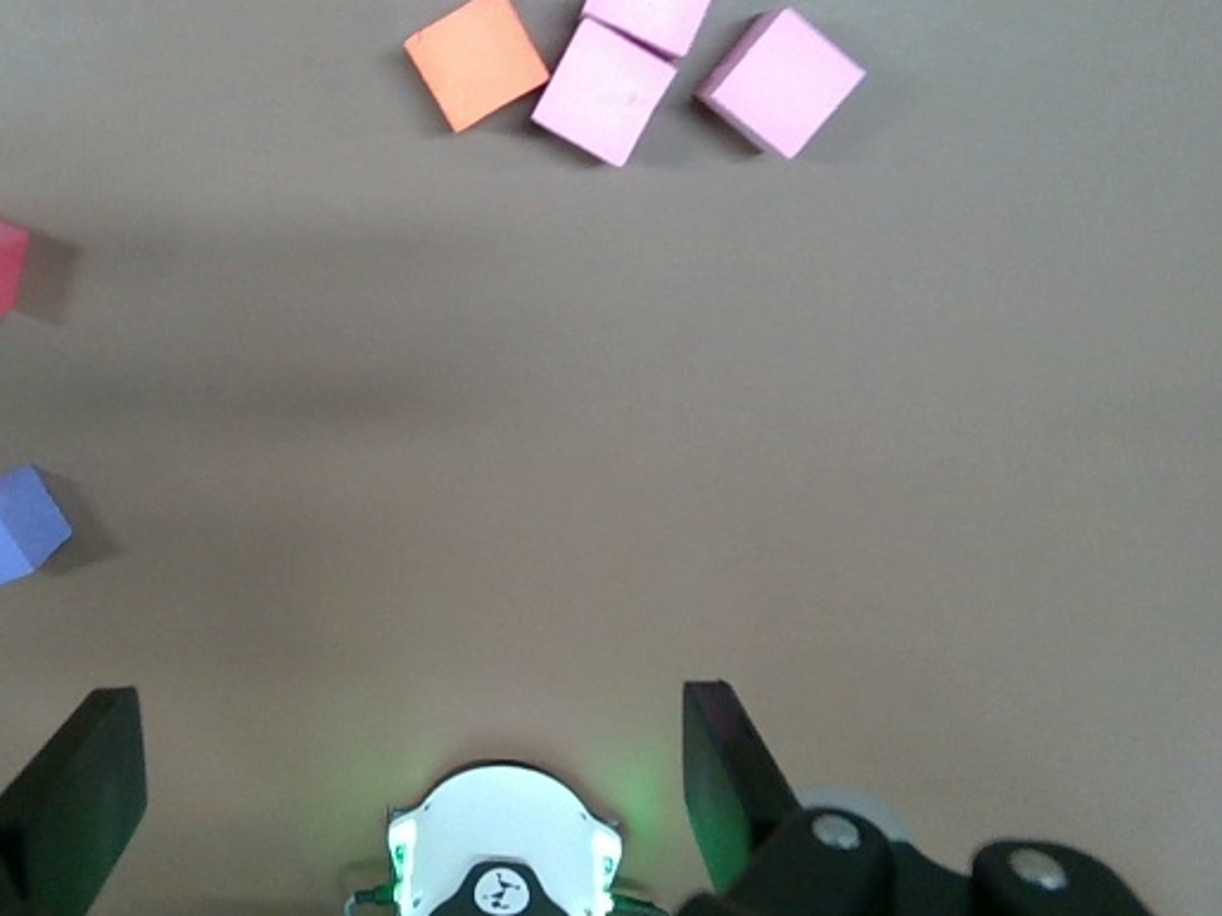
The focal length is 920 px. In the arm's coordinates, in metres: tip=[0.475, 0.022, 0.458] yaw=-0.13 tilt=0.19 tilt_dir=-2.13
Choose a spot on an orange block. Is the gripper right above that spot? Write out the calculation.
Orange block: at (478, 58)
Spot straight below the gripper: (508, 254)
Offset right in the picture ≈ -0.016 m
Offset up in the picture ≈ 0.122 m
Picture right, in the arm's axes = (cos(yaw), sin(yaw)) = (cos(-0.13), sin(-0.13)) = (0.992, -0.130)
Picture up, in the arm's axes = (-sin(yaw), cos(yaw)) = (0.130, 0.992)
Move = offset right × picture right + offset up × picture up = -0.016 × (0.992, -0.130) + 0.122 × (0.130, 0.992) = (0.000, 0.123) m
Goal = tip + move = (0.475, 0.022) + (0.000, 0.123) = (0.475, 0.145) m
Length of the move = √(0.000² + 0.123²) = 0.123 m
Lined up (within 0.02 m)? 0.123 ≥ 0.02, so no
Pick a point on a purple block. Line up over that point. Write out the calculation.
Purple block: at (608, 81)
Spot straight below the gripper: (508, 254)
Offset right in the picture ≈ 0.058 m
Offset up in the picture ≈ 0.108 m
Picture right, in the arm's axes = (cos(yaw), sin(yaw)) = (cos(-0.13), sin(-0.13)) = (0.992, -0.130)
Picture up, in the arm's axes = (-sin(yaw), cos(yaw)) = (0.130, 0.992)
Move = offset right × picture right + offset up × picture up = 0.058 × (0.992, -0.130) + 0.108 × (0.130, 0.992) = (0.072, 0.100) m
Goal = tip + move = (0.475, 0.022) + (0.072, 0.100) = (0.547, 0.122) m
Length of the move = √(0.072² + 0.100²) = 0.123 m
Lined up before the move (within 0.02 m)? 0.123 ≥ 0.02, so no
